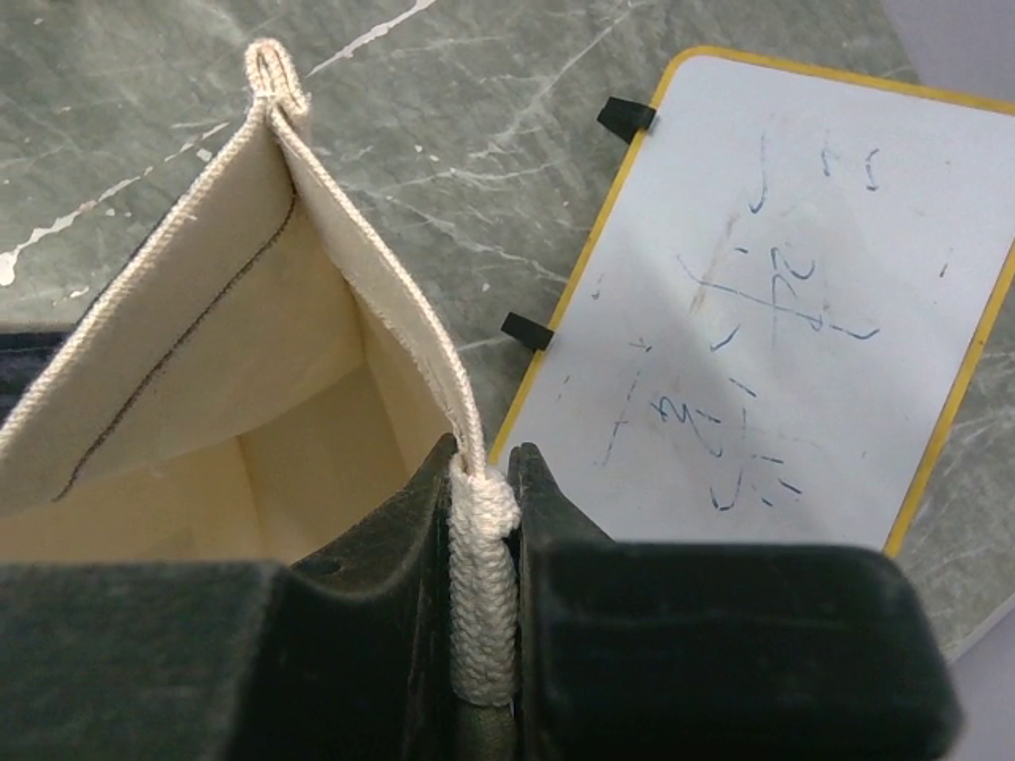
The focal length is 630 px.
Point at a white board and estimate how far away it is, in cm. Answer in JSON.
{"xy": [790, 268], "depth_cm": 33.8}
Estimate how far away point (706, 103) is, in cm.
36.9
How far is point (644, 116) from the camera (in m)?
0.369
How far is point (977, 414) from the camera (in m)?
0.478
